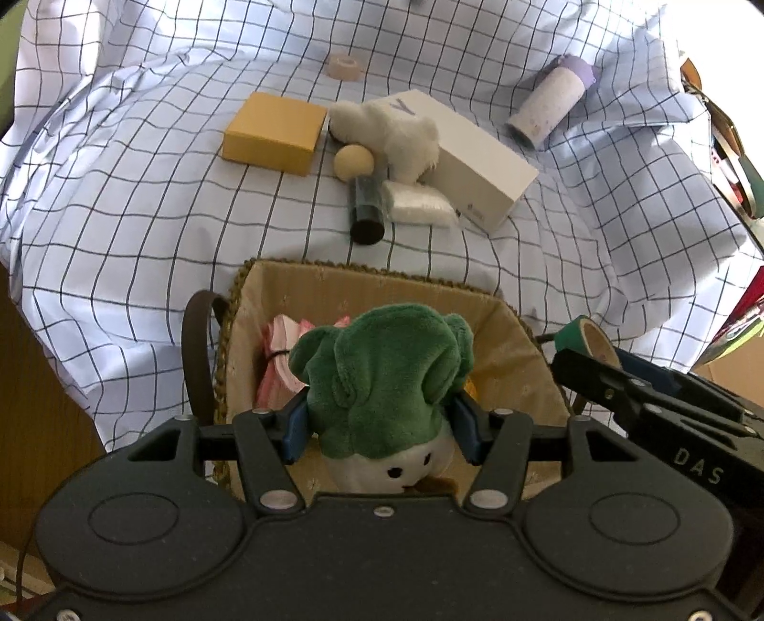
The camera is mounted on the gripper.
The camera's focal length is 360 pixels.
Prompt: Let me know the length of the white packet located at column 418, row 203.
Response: 6 cm

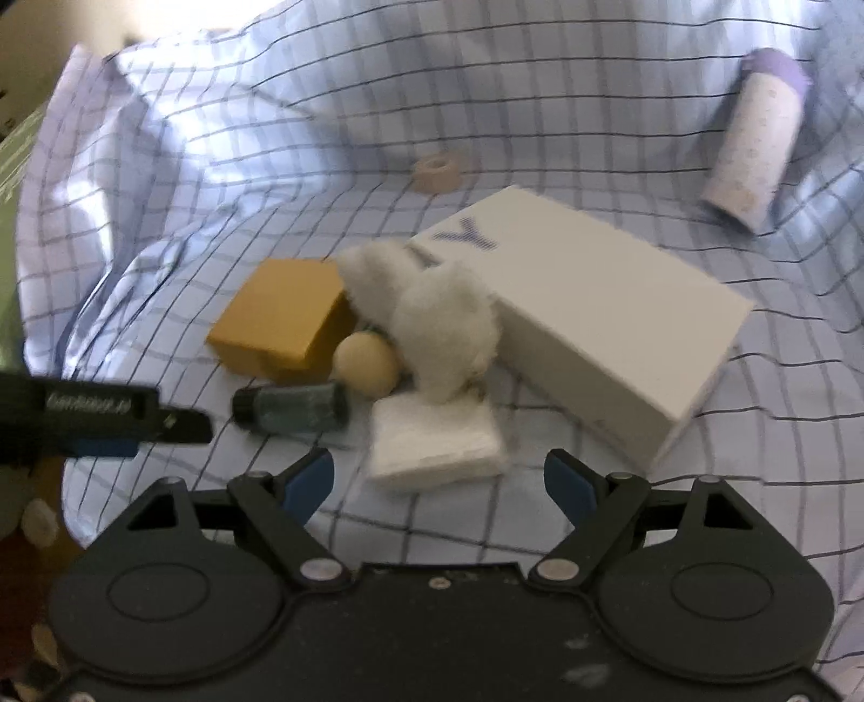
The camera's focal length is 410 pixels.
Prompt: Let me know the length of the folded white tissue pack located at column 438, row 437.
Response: 6 cm

